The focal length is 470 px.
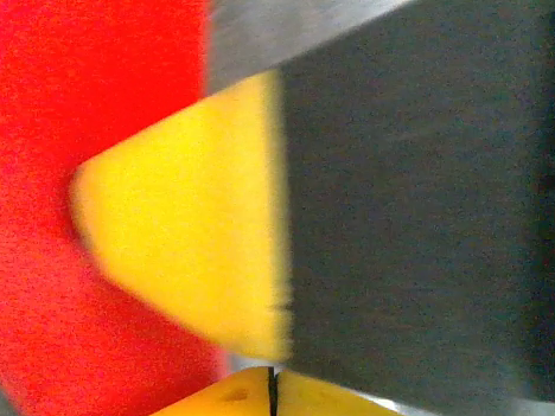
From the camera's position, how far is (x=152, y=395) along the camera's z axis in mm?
87

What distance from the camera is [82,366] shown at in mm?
78

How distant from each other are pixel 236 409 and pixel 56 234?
0.134ft

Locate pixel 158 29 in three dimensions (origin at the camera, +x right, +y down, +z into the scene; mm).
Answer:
(-22, -34, 89)

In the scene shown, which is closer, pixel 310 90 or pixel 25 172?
pixel 310 90

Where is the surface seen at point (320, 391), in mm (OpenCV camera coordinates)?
(7, 32, 79)

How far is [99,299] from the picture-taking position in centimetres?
8.0

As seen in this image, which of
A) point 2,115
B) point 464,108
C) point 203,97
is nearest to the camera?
point 464,108

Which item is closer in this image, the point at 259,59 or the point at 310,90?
the point at 310,90

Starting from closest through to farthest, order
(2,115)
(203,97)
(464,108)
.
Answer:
(464,108), (2,115), (203,97)

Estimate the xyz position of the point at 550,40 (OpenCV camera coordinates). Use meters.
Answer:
(0.030, -0.018, 0.051)

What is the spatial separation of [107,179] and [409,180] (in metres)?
0.042

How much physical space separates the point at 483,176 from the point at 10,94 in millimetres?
68

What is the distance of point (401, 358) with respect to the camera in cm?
5.5

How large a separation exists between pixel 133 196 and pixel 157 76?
0.034 m

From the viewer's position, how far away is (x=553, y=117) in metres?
0.057

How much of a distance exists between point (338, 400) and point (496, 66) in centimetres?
5.5

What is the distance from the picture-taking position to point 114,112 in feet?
0.271

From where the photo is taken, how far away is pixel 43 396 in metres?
0.074

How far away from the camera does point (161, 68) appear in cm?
8.9

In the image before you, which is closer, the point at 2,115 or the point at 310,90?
the point at 310,90

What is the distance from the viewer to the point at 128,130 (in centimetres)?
8.4

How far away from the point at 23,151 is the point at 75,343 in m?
0.032
